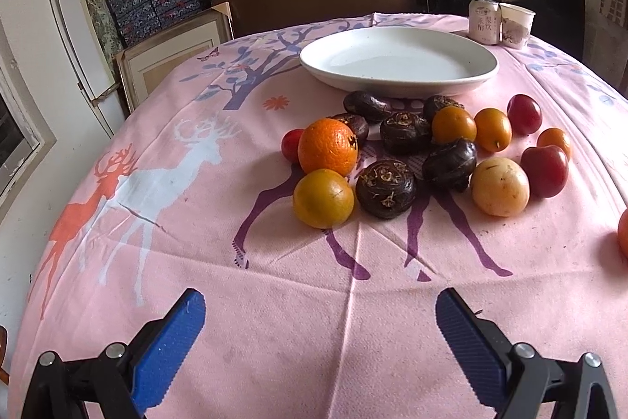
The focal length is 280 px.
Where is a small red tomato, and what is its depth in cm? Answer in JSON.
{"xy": [289, 146], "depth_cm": 21.8}
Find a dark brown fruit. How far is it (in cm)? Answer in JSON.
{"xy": [386, 185], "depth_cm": 17.1}
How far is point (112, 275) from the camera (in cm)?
17.8
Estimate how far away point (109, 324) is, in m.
0.15
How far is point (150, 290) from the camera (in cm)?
16.7
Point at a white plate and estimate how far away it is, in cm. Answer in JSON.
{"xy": [383, 61], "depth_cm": 34.4}
